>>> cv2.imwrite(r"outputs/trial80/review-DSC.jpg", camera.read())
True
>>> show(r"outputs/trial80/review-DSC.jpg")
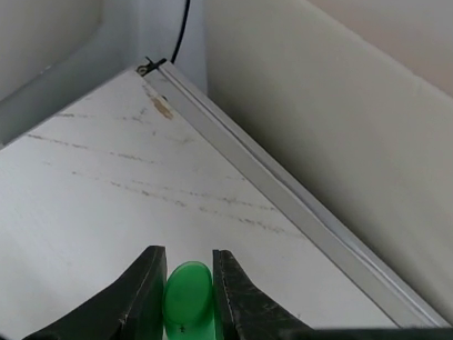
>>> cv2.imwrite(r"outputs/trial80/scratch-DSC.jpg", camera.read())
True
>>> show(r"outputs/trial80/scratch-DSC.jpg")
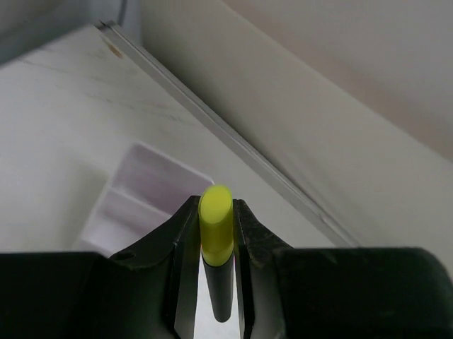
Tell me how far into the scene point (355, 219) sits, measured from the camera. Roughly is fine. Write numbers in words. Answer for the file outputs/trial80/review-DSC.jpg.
forty-four centimetres
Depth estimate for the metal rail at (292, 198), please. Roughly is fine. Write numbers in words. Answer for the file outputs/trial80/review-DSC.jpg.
forty-four centimetres
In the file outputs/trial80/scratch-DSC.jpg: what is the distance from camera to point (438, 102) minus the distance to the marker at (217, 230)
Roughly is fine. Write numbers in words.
eighteen centimetres
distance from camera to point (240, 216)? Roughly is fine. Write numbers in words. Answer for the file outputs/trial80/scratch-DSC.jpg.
eleven centimetres
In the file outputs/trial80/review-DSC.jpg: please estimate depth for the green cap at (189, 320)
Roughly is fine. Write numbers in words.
ten centimetres
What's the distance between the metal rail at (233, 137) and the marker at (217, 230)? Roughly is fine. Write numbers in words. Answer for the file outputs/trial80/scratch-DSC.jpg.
forty centimetres
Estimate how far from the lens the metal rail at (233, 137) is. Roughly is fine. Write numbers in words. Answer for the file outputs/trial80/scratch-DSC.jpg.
fifty centimetres
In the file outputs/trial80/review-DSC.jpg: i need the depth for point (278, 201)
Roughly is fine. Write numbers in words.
forty-three centimetres
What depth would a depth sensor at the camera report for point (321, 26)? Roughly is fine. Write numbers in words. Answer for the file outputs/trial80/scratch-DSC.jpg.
thirty-one centimetres
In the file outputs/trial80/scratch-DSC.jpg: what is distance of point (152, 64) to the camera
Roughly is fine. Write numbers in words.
forty-eight centimetres
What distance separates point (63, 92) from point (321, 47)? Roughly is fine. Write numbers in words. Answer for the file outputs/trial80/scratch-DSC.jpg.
thirty-five centimetres
